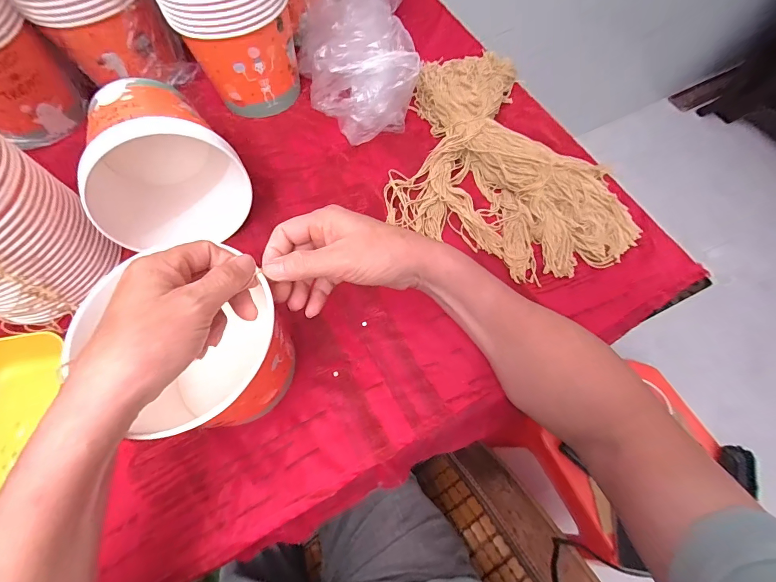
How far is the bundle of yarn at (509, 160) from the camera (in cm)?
50.0
